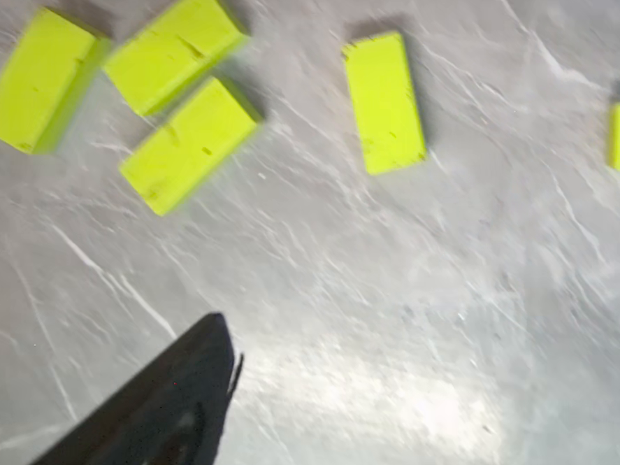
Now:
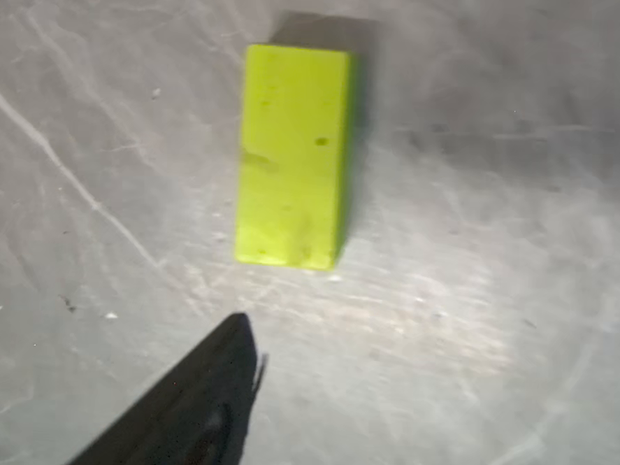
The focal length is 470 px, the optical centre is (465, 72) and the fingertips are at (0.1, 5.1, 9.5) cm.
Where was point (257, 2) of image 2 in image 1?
[306, 227]
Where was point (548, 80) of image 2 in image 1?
[490, 265]
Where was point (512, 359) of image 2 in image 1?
[477, 456]
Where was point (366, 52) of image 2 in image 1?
[376, 255]
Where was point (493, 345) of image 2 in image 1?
[463, 447]
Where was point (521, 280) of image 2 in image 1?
[480, 399]
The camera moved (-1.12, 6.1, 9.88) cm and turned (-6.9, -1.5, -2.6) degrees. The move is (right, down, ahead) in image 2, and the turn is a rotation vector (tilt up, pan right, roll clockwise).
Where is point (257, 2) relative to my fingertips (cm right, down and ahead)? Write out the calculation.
Same point in image 1: (306, 227)
Lens distortion: small, but non-square pixels can throw off triangulation
Depth by eye: about 14.9 cm
Right of the camera = (x - centre x) * depth / focal length = (257 - 465) * 14.9 / 470 = -6.6 cm
Down from the camera = (y - centre y) * depth / focal length = (2 - 72) * 14.9 / 470 = -2.2 cm
Offset = (right, down, depth) - fingertips = (-6.6, -2.2, 14.9) - (0.1, 5.1, 9.5) = (-6.7, -7.3, 5.4) cm
Would closing now pinch that exact spot? no
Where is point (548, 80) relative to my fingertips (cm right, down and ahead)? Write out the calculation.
Same point in image 1: (490, 265)
Lens distortion: small, but non-square pixels can throw off triangulation
Depth by eye: about 15.0 cm
Right of the camera = (x - centre x) * depth / focal length = (548 - 465) * 15.0 / 470 = 2.6 cm
Down from the camera = (y - centre y) * depth / focal length = (80 - 72) * 15.0 / 470 = 0.3 cm
Offset = (right, down, depth) - fingertips = (2.6, 0.3, 15.0) - (0.1, 5.1, 9.5) = (2.5, -4.8, 5.5) cm
Would closing now pinch that exact spot? no
